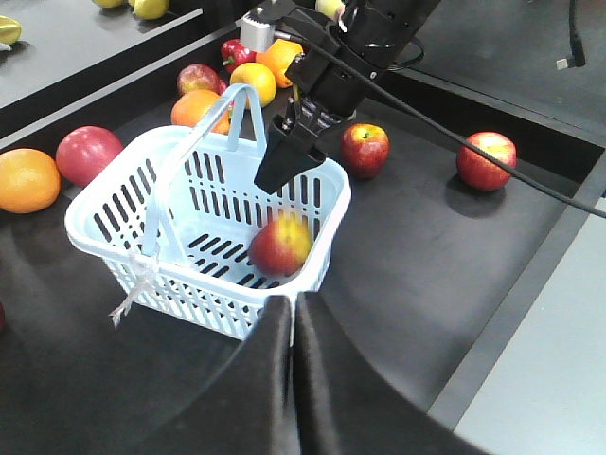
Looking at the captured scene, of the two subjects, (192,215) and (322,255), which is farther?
(192,215)

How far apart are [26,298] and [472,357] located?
53.0 centimetres

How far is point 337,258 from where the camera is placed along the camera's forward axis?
2.009 ft

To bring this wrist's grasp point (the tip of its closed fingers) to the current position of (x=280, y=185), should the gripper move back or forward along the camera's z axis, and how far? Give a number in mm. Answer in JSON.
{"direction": "forward", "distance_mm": 307}

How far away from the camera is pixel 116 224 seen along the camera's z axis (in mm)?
631

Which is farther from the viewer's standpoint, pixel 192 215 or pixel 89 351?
pixel 192 215

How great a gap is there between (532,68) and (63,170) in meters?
0.837

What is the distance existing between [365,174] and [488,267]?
20.9cm

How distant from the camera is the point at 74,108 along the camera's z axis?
0.763 meters

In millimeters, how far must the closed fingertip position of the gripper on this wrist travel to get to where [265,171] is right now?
300

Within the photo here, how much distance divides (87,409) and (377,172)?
478mm

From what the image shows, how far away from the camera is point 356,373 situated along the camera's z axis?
79 mm

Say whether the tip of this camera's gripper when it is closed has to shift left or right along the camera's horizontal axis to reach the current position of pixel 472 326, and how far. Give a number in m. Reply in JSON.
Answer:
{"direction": "right", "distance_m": 0.205}

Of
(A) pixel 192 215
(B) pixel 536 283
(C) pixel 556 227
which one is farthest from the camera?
(A) pixel 192 215

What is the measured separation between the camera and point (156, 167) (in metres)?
0.582

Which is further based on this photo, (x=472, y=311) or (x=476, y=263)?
(x=476, y=263)

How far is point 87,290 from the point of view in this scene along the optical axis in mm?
599

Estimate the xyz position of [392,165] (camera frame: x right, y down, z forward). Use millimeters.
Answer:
(158, -64, 731)

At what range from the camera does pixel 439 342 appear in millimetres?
522

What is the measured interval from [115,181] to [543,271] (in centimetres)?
47.4

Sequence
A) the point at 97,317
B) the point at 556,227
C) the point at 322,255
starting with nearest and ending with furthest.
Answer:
the point at 322,255, the point at 556,227, the point at 97,317

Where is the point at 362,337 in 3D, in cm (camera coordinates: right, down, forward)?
(8.0, 15.1, 53.4)

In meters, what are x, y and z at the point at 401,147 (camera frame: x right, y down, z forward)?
(0.178, -0.096, 0.762)

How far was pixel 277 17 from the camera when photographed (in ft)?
1.174

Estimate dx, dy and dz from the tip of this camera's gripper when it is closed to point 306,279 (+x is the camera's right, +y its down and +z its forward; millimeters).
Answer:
(13, 35, 294)

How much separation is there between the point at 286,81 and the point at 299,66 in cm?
49.5

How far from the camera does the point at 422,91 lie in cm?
77.8
